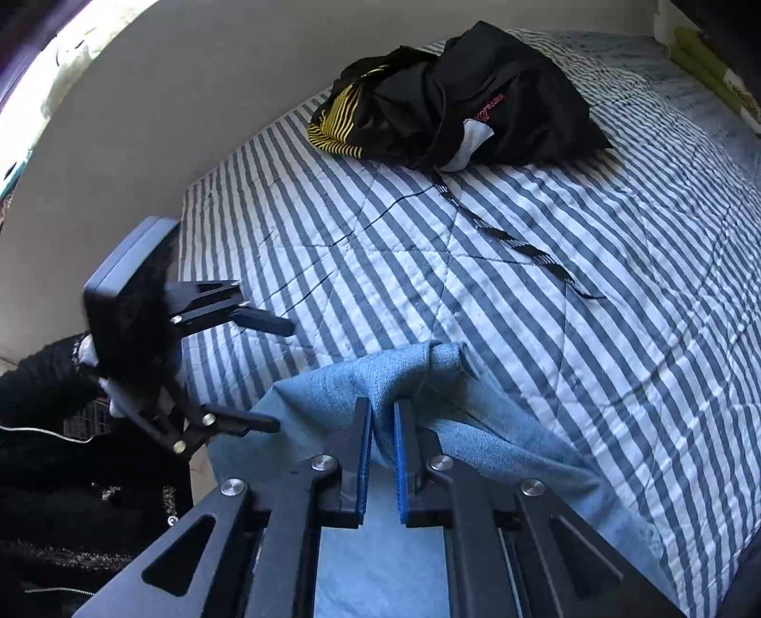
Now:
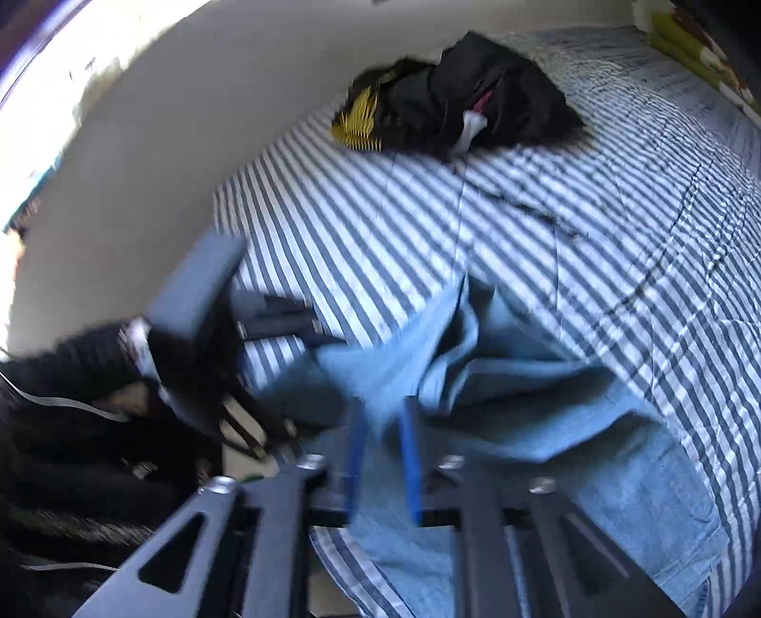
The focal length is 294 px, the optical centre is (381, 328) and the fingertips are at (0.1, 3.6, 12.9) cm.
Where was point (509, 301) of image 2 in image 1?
[498, 384]
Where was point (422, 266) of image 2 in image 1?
[396, 324]
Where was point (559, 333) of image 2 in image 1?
[552, 426]
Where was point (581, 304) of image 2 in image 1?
[586, 390]
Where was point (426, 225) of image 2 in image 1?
[406, 266]
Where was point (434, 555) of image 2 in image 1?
out of view
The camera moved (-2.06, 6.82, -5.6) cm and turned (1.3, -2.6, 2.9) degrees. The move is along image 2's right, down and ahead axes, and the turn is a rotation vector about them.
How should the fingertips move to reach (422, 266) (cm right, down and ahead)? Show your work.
In image 1: (396, 324)
Lens distortion: small
With the camera's turn undone = (396, 324) rotated by (-1.3, 2.6, -2.9) degrees = (409, 330)
Shift in y = 330 − 266 = 64 px
Pixels from centre = 330 − 328 = 2 px
Depth = (focal length × move down − pixels from centre × move ahead) / shift = (294 × 6.82 − 2 × (-5.6)) / 64 = (2005.08 − (-11.2)) / 64 = 2016.28 / 64 = 31.5 cm
Right of the camera ≈ 4.5 cm
Down from the camera ≈ -6.8 cm
From the fingertips = (right, down, depth) − fingertips = (4.5, -6.8, 31.5) − (0.1, 3.6, 12.9) = (4.4, -10.4, 18.6) cm
Between the fingers? no
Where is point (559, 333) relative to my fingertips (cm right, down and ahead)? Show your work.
In image 1: (552, 426)
Lens distortion: too large to triangulate
Estimated depth ≈ 23.3 cm
Right of the camera ≈ 16.2 cm
Down from the camera ≈ 0.4 cm
From the fingertips = (right, down, depth) − fingertips = (16.2, 0.4, 23.3) − (0.1, 3.6, 12.9) = (16.1, -3.2, 10.4) cm
Between the fingers? no
